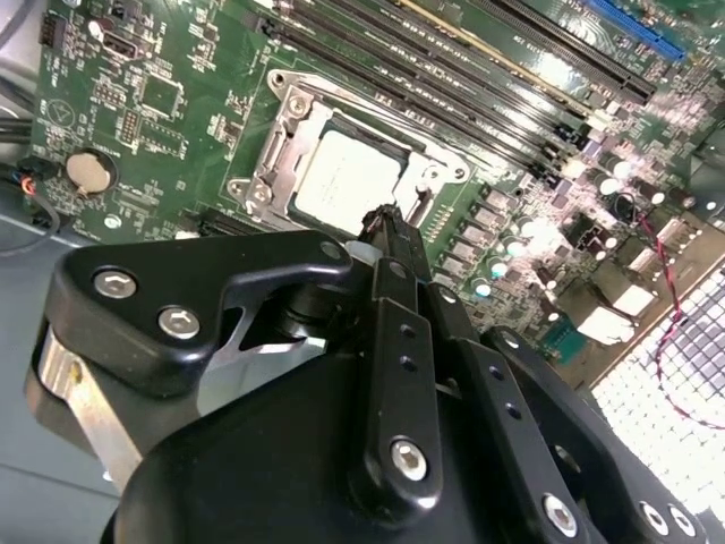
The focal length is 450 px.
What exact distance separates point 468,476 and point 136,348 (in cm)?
5.7

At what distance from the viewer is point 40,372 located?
0.079 m

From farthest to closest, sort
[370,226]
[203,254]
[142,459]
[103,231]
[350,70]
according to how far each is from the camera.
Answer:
[103,231] > [350,70] > [370,226] > [203,254] > [142,459]

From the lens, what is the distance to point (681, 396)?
0.195m

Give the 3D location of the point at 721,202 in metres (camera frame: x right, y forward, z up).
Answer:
(0.167, 0.206, 0.031)

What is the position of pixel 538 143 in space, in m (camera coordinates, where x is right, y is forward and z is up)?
(0.083, 0.209, 0.059)

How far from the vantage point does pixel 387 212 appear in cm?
16.4

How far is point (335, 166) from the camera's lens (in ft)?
0.688

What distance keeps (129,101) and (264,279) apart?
158mm

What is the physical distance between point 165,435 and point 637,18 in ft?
0.703

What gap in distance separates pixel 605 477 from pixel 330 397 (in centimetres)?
5.7

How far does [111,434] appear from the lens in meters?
0.068

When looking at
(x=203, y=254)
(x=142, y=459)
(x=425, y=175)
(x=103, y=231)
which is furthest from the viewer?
(x=103, y=231)

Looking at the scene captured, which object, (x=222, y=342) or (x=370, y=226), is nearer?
(x=222, y=342)

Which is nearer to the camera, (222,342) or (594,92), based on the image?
(222,342)

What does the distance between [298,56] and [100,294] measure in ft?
0.513

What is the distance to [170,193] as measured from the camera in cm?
22.6

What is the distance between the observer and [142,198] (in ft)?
0.747

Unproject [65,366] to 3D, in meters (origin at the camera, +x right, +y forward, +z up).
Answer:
(-0.050, 0.075, -0.017)

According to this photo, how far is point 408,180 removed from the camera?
8.42 inches

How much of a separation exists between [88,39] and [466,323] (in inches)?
7.79

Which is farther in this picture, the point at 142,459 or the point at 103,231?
the point at 103,231

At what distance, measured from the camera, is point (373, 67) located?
19.3 cm
